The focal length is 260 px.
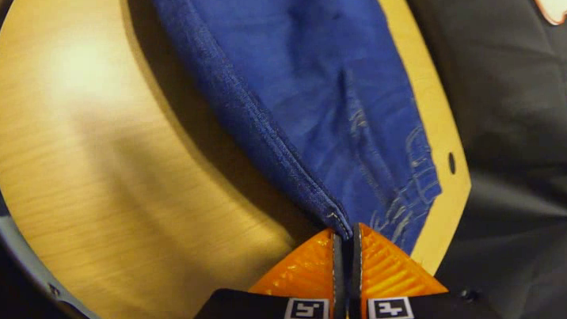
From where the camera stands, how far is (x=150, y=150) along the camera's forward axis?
0.126 meters

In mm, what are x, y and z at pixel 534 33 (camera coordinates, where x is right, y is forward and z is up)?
(528, 271, 295)

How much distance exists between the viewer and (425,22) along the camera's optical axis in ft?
1.520

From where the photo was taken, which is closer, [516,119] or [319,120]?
[319,120]

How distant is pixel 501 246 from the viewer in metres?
0.517

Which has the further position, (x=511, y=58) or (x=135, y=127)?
(x=511, y=58)

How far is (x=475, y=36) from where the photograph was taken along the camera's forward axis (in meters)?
0.388

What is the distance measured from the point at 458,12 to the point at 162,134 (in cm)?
64.2

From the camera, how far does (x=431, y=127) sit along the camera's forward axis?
16.35 inches

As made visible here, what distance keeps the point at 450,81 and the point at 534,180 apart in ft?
1.351

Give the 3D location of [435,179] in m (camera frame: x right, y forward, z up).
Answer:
(0.239, 0.352, -0.044)

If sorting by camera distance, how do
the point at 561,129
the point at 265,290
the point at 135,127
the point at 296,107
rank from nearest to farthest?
the point at 265,290
the point at 135,127
the point at 296,107
the point at 561,129

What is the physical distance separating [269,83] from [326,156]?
0.081 meters

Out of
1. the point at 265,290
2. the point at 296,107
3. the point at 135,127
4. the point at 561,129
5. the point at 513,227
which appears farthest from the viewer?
the point at 513,227

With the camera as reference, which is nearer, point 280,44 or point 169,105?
point 169,105

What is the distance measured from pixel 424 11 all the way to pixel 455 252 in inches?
32.33

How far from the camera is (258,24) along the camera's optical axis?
0.184m

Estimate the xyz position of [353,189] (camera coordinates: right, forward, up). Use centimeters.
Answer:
(6.1, 21.9, -3.2)

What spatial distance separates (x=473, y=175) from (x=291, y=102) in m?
0.664

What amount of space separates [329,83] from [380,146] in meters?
0.100

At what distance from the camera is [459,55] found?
444mm

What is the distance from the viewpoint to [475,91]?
18.06 inches

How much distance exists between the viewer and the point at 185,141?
14.0 cm
